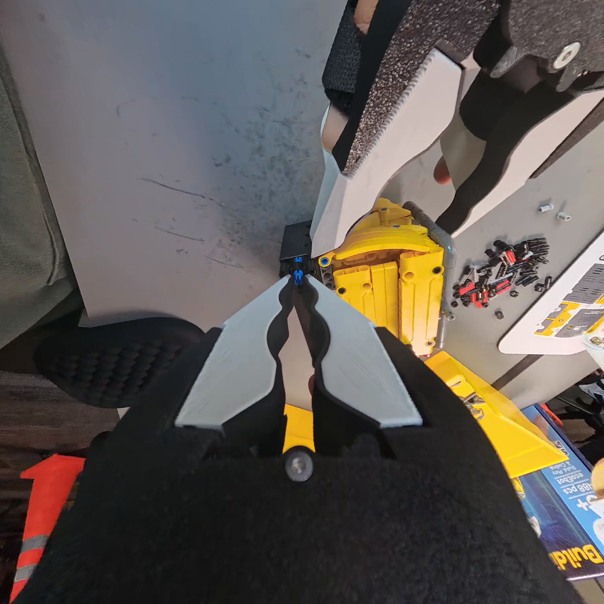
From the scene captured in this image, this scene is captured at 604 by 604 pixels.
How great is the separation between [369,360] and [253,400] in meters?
0.038

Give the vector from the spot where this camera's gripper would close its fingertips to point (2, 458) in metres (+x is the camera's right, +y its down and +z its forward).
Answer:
(-2.046, 1.080, 1.576)

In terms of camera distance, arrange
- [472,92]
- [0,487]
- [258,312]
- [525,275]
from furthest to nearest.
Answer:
[0,487]
[525,275]
[472,92]
[258,312]

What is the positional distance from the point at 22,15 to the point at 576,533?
0.801 meters

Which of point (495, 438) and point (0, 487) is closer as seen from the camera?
point (495, 438)

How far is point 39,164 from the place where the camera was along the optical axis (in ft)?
0.564

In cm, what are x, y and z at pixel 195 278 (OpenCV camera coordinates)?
(-10.1, -2.2, 24.2)

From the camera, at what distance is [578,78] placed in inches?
3.55

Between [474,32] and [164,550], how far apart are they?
5.19 inches

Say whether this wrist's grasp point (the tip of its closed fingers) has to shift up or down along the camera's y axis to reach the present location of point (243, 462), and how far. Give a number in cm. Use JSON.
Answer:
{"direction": "down", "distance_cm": 4.7}

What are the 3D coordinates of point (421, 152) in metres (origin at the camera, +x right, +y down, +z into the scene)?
(0.045, -0.056, 0.095)

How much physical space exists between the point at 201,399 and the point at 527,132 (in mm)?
153

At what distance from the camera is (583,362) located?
42.1cm

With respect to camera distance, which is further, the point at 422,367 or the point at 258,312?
the point at 258,312

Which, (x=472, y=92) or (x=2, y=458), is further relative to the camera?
(x=2, y=458)

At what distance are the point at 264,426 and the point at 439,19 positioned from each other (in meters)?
0.114

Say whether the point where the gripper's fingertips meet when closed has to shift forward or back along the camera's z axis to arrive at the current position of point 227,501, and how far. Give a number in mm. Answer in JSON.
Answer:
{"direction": "back", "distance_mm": 106}

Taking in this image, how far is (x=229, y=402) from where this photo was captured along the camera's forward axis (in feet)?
0.224

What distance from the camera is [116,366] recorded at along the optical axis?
0.276m

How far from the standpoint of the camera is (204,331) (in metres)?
0.285

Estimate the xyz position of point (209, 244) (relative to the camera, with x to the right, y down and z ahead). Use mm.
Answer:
(-81, -51, 222)

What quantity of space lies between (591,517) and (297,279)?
2.000ft

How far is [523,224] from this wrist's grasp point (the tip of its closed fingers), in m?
0.239

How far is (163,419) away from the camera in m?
0.064

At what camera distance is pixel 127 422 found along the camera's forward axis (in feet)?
0.208

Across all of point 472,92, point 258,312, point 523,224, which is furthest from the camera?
point 523,224

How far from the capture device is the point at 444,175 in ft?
0.535
